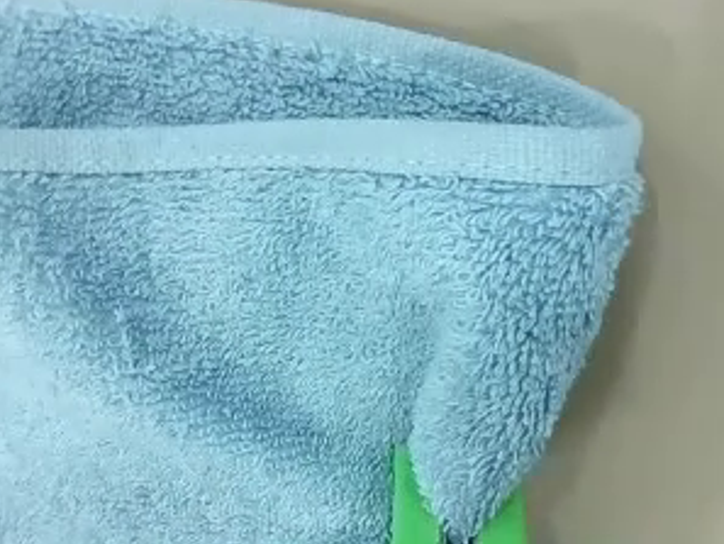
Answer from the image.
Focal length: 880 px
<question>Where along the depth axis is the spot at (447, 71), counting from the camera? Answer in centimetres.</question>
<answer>Around 14.0 centimetres.</answer>
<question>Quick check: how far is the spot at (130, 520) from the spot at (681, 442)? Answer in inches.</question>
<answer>Roughly 4.3 inches.</answer>
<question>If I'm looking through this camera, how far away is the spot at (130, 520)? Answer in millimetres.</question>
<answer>174 millimetres, roughly.</answer>
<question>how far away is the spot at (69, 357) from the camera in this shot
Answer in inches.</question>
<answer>I'd estimate 6.6 inches.</answer>
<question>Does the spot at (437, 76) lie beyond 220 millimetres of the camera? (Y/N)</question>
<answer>N.</answer>
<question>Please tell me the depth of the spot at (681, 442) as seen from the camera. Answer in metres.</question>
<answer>0.149 metres, roughly.</answer>
